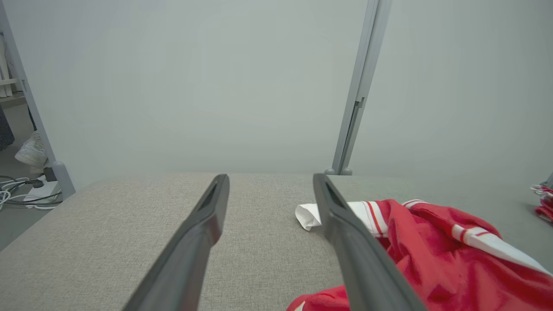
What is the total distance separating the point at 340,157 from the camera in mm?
786

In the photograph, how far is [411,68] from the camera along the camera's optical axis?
0.656 meters

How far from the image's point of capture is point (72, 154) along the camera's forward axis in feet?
2.241

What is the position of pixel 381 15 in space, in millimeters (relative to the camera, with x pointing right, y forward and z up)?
(300, 585, 431)

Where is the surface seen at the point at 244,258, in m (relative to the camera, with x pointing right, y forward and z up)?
(-0.038, 0.256, -0.112)

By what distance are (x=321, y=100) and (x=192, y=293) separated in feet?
2.252

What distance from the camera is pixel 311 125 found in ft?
2.340

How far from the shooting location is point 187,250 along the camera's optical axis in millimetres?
67

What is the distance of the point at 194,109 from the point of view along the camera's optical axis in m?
0.655

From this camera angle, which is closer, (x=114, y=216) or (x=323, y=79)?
(x=114, y=216)

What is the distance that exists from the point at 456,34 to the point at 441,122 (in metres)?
0.286

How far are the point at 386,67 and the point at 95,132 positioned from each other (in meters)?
0.943

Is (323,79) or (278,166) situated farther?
(278,166)

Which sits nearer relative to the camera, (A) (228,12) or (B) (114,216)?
(B) (114,216)

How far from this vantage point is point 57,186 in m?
0.935

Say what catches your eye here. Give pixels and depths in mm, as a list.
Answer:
- garment [436,255]: 235 mm

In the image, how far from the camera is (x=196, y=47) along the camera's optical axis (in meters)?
0.578

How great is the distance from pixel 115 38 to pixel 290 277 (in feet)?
2.361
